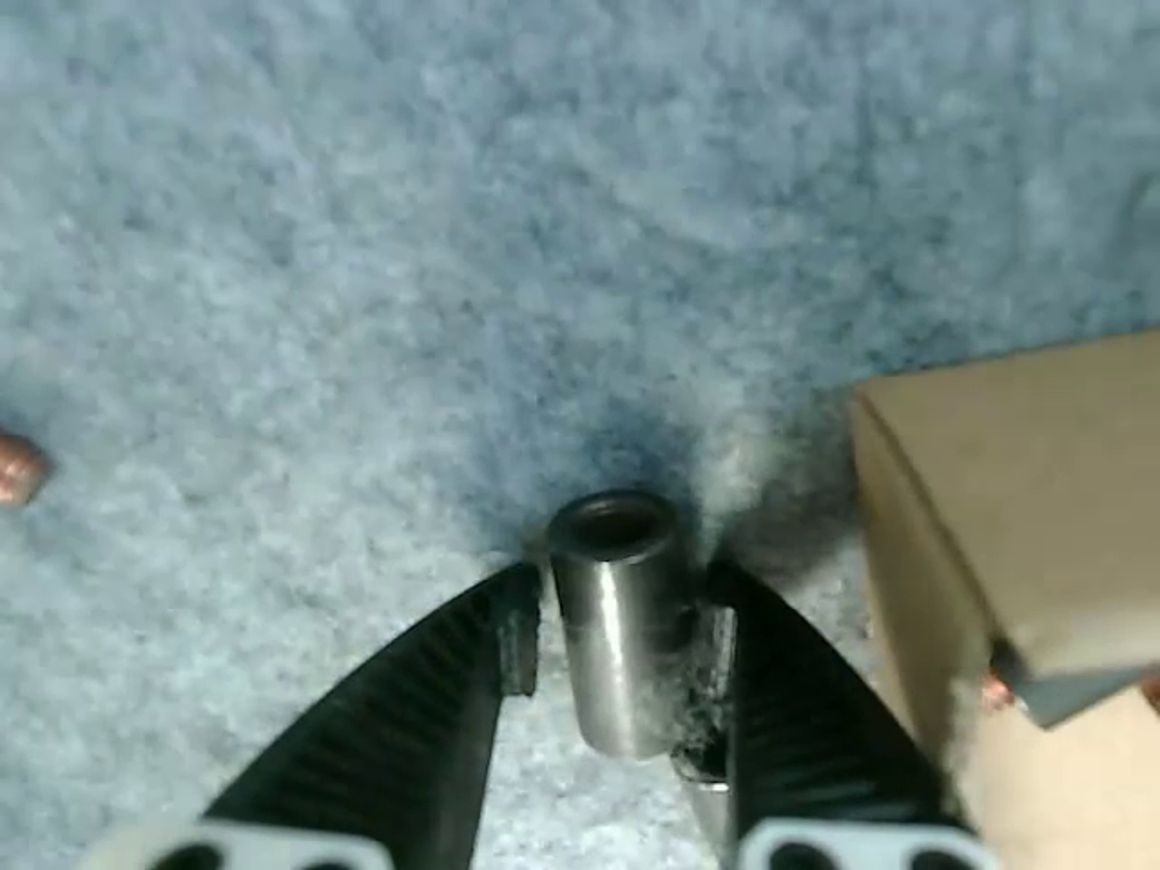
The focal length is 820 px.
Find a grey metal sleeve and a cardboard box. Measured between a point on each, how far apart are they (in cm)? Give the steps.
Grey metal sleeve: at (617, 564), depth ~ 9.5 cm
Cardboard box: at (1015, 526), depth ~ 7.1 cm
Gap across the image ~ 3.5 cm
Depth gap = 9.5 - 7.1 = 2.4 cm
Straight-line distance = sqrt(gap across the image**2 + depth gap**2) = sqrt(3.5**2 + 2.4**2) = 4.2 cm
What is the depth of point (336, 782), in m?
0.082
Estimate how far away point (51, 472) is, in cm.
11.5
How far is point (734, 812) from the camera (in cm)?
8.0
